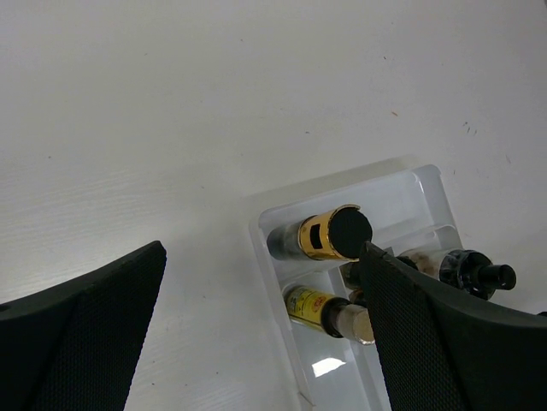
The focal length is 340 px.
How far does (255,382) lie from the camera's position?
382 millimetres

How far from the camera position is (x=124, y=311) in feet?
0.36

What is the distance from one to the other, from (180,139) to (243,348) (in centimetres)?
25.3

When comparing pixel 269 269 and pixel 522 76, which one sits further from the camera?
pixel 522 76

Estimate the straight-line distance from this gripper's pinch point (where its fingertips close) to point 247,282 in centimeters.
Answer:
25.8

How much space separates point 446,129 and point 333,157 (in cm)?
20.7

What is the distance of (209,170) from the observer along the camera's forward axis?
1.325ft

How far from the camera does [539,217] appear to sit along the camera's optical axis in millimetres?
550

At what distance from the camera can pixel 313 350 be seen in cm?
40.4

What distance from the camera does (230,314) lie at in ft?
1.27

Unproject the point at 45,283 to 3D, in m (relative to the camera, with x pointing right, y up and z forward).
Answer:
(-0.231, -0.076, 0.338)

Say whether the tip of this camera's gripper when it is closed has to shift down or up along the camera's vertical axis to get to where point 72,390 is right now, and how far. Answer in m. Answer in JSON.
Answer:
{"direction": "down", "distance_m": 0.028}

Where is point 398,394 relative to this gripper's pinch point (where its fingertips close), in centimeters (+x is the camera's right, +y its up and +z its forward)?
(4.3, -3.8, -5.2)

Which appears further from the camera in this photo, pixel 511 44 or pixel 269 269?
pixel 511 44

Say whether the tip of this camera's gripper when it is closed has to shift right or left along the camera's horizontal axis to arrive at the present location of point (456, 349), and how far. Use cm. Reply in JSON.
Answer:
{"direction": "right", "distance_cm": 4.2}

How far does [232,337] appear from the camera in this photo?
38.2 cm

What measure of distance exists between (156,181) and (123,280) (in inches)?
11.53

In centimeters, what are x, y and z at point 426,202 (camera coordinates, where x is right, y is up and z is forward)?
(22.2, 0.9, 48.5)

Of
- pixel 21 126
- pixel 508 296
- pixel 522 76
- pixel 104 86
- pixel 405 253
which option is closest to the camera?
pixel 21 126

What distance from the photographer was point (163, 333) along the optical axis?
36.2 centimetres

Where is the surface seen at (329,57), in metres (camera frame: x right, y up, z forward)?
(0.080, 0.216, 0.478)

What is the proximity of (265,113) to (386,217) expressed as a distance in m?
0.22

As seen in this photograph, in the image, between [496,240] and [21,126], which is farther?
[496,240]

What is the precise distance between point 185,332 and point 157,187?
0.17 m

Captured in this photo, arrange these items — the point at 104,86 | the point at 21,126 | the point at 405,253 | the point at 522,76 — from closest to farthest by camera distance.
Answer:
the point at 21,126
the point at 104,86
the point at 405,253
the point at 522,76

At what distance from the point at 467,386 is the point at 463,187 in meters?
0.52

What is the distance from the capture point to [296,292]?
15.06 inches
